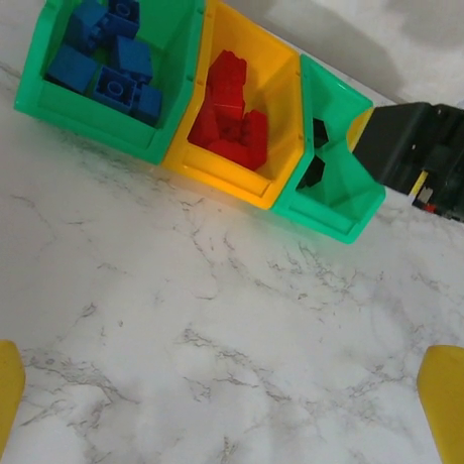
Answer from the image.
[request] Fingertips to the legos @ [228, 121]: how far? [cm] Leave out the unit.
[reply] 35.0
